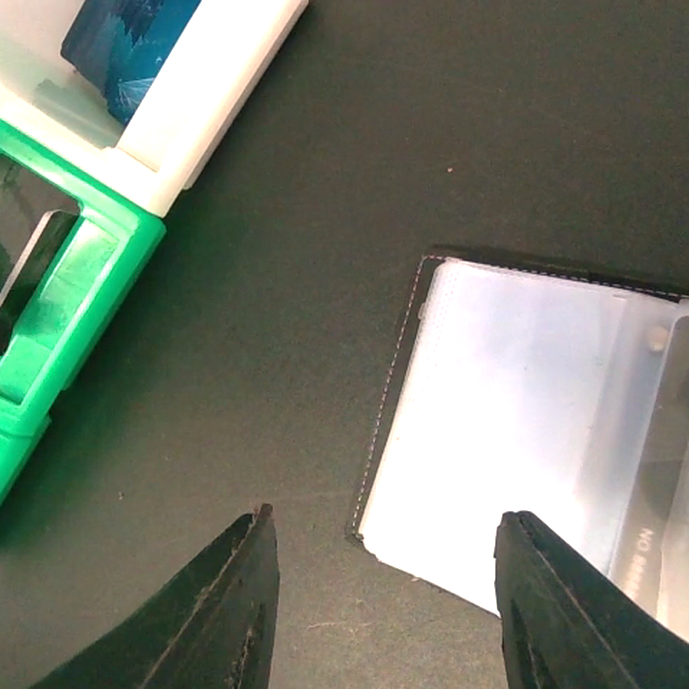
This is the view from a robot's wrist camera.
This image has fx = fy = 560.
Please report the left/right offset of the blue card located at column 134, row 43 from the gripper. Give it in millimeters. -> 119 mm left
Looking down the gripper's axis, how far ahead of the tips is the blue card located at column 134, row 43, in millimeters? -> 228 mm
